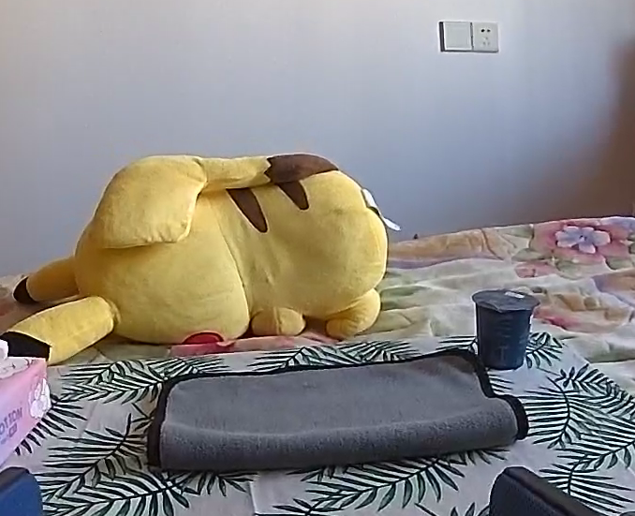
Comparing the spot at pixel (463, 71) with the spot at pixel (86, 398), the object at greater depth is the spot at pixel (463, 71).
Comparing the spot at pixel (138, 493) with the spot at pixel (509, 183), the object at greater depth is the spot at pixel (509, 183).
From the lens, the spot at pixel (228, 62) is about 1.72 m away.
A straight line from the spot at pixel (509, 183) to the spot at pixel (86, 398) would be 1.54 m long.
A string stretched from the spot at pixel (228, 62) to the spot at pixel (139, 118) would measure 0.27 m.
